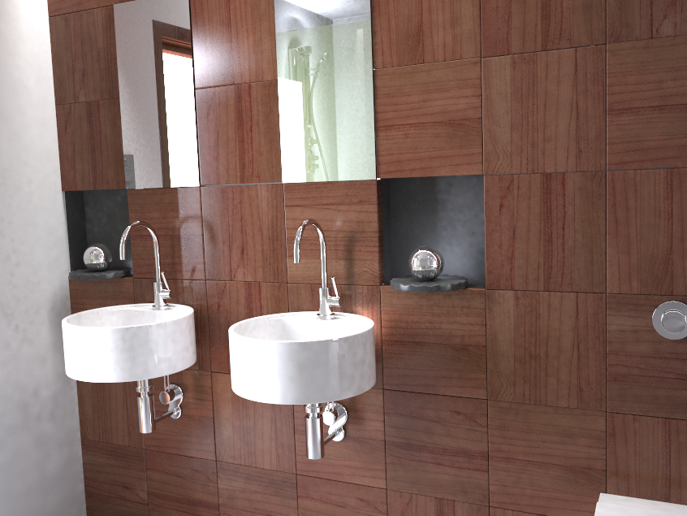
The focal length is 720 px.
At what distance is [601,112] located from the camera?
73.3 inches

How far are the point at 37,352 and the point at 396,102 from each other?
5.11 feet

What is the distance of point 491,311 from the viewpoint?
2039mm

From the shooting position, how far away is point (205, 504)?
254 cm

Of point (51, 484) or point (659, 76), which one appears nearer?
point (659, 76)

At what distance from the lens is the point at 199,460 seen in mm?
2531

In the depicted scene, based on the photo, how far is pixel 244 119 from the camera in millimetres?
2290

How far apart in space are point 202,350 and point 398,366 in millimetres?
712

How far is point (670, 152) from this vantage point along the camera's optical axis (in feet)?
5.91

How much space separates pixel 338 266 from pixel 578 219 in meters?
0.71

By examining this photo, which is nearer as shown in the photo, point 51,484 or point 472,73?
point 472,73

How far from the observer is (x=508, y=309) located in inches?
79.4

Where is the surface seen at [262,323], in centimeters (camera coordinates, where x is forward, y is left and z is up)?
(220, 25, -20)

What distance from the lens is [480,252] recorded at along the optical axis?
215 centimetres

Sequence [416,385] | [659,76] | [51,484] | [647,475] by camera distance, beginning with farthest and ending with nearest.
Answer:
1. [51,484]
2. [416,385]
3. [647,475]
4. [659,76]

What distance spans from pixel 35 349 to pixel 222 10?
1356 millimetres

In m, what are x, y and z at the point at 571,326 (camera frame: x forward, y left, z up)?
(1.95, -0.61, -0.18)

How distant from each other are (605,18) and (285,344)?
1.15 metres

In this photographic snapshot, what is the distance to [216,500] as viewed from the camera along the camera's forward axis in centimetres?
252

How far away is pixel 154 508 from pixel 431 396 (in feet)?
3.93

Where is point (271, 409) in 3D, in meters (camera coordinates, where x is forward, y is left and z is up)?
(2.38, 0.24, -0.50)

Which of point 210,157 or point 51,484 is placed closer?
point 210,157

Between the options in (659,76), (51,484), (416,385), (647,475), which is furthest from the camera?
(51,484)
